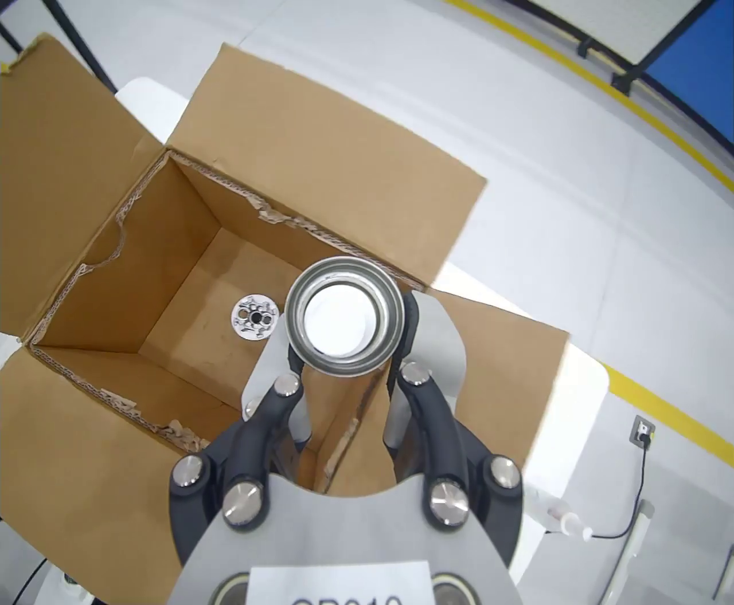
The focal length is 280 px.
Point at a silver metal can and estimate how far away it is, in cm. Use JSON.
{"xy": [345, 311], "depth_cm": 10.1}
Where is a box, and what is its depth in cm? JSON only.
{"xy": [133, 244], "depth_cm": 29.0}
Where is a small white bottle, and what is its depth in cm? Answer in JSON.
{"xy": [551, 511], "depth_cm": 30.7}
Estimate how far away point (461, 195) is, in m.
0.266
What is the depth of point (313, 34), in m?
1.307
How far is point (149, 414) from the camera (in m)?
0.249
